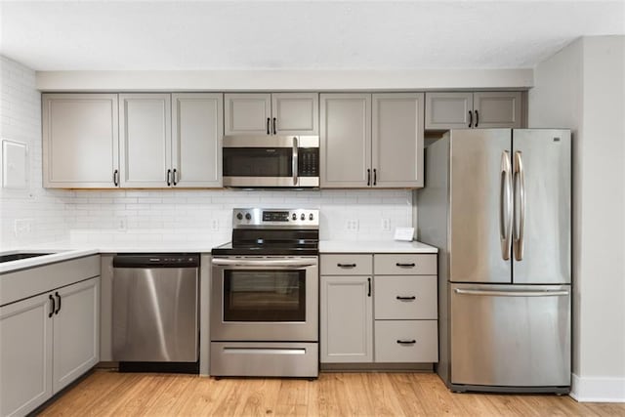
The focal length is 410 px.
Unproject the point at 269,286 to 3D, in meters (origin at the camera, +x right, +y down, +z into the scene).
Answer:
(-0.32, 0.57, 2.97)

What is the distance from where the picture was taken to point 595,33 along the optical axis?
2590 mm

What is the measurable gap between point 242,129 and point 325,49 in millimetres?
955

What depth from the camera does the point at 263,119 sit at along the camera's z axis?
3.35 meters

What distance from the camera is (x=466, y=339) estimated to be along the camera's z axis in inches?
108

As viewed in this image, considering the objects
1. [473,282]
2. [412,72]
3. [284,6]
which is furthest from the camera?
[412,72]

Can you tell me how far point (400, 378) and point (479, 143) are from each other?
1.77m

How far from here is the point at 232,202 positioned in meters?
3.68

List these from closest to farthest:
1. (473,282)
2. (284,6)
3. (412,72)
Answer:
(284,6)
(473,282)
(412,72)

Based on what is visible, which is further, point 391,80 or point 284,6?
point 391,80

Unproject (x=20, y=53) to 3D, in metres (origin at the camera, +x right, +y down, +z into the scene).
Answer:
(-2.10, -1.11, 2.91)

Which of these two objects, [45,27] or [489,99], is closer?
[45,27]

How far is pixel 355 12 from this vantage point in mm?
2311

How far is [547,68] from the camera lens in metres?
3.03

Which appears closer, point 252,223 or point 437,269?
point 437,269

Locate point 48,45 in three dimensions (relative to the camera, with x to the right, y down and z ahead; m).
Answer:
(-1.80, -1.11, 2.77)

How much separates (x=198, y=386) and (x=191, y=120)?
80.5 inches

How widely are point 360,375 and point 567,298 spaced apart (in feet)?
4.99

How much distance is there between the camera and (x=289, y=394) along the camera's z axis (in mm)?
2725

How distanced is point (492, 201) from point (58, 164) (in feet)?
11.1

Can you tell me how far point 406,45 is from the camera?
279 cm

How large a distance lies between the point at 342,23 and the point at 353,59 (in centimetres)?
60

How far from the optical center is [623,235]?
8.59ft
